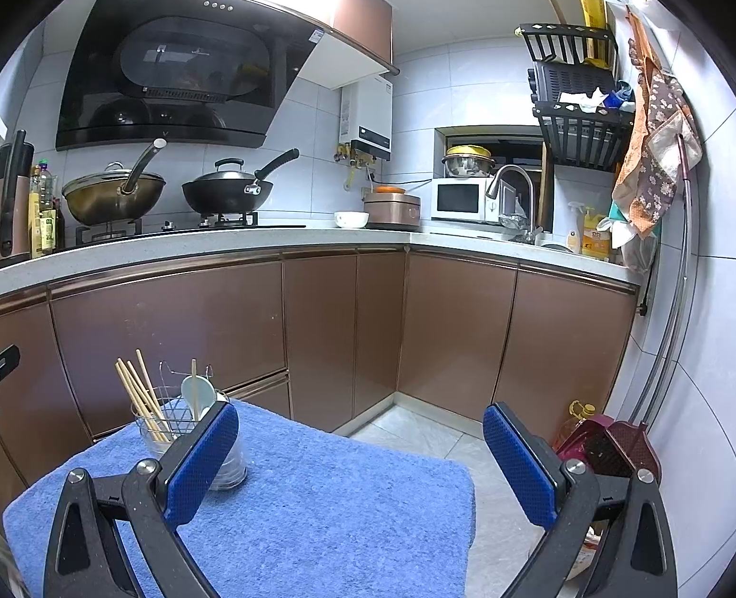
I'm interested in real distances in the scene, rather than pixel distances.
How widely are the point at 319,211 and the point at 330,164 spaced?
0.28 meters

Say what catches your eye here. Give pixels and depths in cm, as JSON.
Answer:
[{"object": "blue towel", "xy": [318, 513], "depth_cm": 29.9}]

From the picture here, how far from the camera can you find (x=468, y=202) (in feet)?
4.80

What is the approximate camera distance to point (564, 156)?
1.04m

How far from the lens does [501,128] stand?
4.409ft

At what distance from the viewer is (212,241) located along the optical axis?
0.55m

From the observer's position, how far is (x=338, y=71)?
1.14 meters

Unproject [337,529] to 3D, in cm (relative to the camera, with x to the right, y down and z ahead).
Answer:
(-3.6, 27.9, 27.6)

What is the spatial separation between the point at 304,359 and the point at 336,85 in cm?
144.1

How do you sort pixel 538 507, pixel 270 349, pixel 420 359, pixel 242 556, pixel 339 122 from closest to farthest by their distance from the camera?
pixel 538 507, pixel 242 556, pixel 270 349, pixel 420 359, pixel 339 122

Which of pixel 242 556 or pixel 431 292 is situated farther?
pixel 431 292

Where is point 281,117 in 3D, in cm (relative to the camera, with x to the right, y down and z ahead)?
(-40.9, -88.7, 118.6)

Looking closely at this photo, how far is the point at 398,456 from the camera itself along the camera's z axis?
0.42 meters

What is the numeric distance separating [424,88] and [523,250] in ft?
4.44

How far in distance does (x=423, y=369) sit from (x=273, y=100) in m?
1.28

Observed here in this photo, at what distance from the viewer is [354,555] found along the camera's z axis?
239 millimetres

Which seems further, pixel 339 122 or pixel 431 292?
pixel 339 122

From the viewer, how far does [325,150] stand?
1.43 metres
